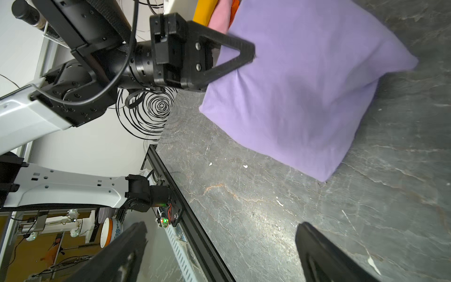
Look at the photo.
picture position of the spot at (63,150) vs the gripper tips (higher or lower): Higher
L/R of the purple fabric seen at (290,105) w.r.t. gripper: Right
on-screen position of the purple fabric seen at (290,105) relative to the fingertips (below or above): Above
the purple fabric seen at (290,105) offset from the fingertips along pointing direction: 4 in
